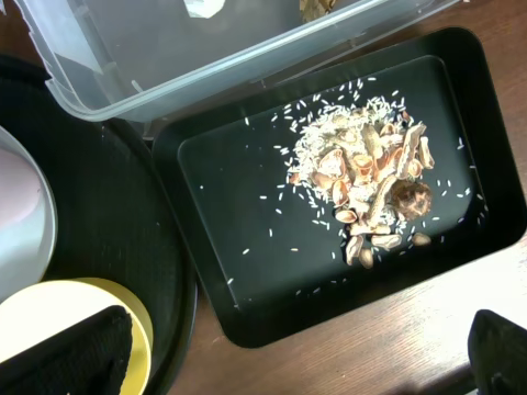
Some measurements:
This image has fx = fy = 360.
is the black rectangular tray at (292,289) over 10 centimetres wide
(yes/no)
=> Yes
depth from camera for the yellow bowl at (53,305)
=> About 25.8 centimetres
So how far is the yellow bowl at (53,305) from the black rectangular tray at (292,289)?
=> About 18.5 centimetres
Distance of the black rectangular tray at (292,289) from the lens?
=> About 32.1 centimetres
